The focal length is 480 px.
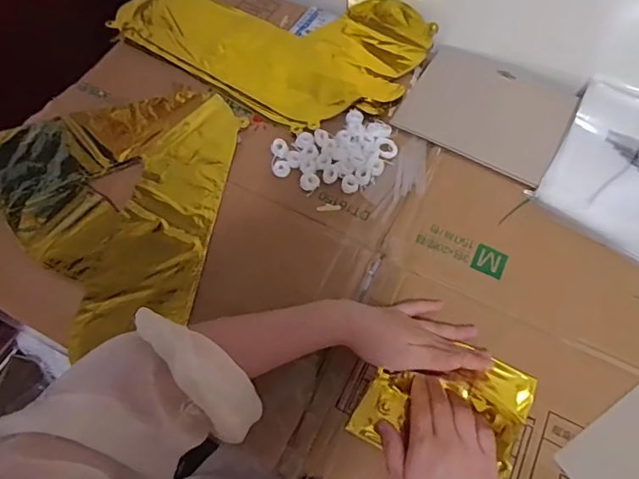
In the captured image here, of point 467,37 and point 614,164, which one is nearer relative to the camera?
point 614,164

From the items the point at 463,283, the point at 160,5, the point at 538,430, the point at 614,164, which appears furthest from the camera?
the point at 160,5

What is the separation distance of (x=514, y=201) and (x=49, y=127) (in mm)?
577

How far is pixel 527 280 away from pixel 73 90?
0.622 metres

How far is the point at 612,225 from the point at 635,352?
141mm

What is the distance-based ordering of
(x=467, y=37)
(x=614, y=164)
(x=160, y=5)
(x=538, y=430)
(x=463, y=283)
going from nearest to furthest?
(x=538, y=430) < (x=463, y=283) < (x=614, y=164) < (x=467, y=37) < (x=160, y=5)

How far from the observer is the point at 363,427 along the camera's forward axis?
1.495ft

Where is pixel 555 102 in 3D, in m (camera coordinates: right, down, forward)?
(0.308, -0.179, 0.641)

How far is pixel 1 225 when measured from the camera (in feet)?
1.873

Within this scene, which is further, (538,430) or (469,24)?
(469,24)

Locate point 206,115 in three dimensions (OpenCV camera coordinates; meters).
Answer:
(-0.147, -0.162, 0.623)

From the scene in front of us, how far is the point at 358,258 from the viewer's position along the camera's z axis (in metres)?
0.536

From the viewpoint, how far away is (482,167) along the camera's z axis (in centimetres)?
59.1

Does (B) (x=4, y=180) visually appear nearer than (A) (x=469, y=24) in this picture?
Yes

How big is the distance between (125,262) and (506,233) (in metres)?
0.425

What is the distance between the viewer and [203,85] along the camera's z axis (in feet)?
2.129

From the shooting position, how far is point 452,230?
0.553m

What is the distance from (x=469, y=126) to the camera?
61.9cm

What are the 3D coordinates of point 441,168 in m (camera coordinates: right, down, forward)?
(0.146, -0.086, 0.589)

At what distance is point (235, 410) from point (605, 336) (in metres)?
0.377

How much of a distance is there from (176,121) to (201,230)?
16.2cm

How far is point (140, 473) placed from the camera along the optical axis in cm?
36.4

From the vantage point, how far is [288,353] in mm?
421
